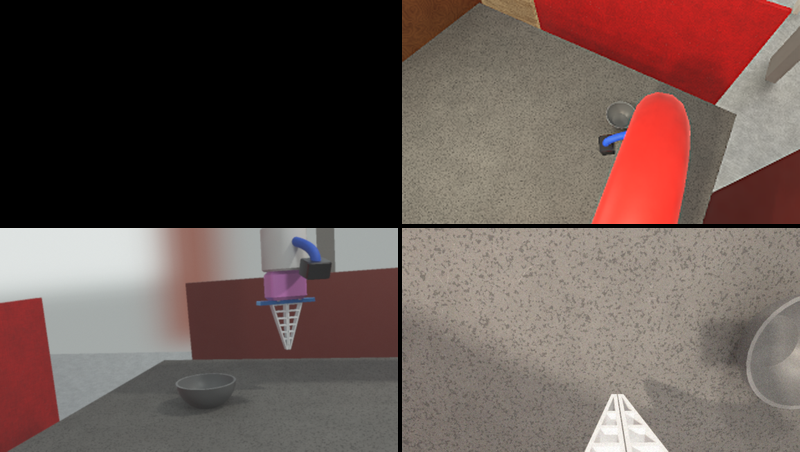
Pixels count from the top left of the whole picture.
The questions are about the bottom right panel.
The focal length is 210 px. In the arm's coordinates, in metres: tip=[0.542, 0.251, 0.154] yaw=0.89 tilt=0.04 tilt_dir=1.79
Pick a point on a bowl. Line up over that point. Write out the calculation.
Bowl: at (773, 354)
Where the gripper would land: (608, 359)
Error right in the image ≈ 0.141 m
Error up in the image ≈ 0.004 m
Image right, in the arm's axes = (cos(yaw), sin(yaw)) = (cos(0.89), sin(0.89)) = (0.629, 0.777)
Image up, in the arm's axes = (-sin(yaw), cos(yaw)) = (-0.777, 0.629)
Move = error right * image right + error up * image up = 0.141 * (0.629, 0.777) + 0.004 * (-0.777, 0.629) = (0.086, 0.112) m
Goal = tip + move = (0.542, 0.251) + (0.086, 0.112) = (0.628, 0.363) m
Distance to move = sqrt(0.086^2 + 0.112^2) = 0.141 m
Lined up before moving (within 0.02 m)? 0.141 >= 0.02, so no
